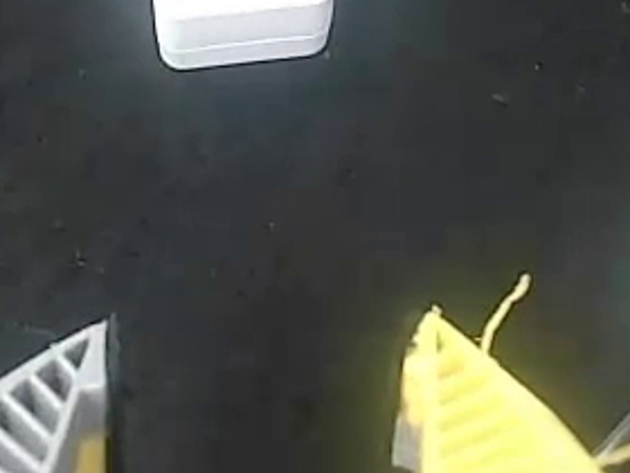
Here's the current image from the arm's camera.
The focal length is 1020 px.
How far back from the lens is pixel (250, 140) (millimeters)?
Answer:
176 mm
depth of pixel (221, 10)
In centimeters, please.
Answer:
15.9 cm
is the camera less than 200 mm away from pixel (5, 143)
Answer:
yes
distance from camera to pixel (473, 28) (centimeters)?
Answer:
18.8 cm
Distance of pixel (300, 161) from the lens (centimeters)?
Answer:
17.6 cm
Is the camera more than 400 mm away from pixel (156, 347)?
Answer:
no
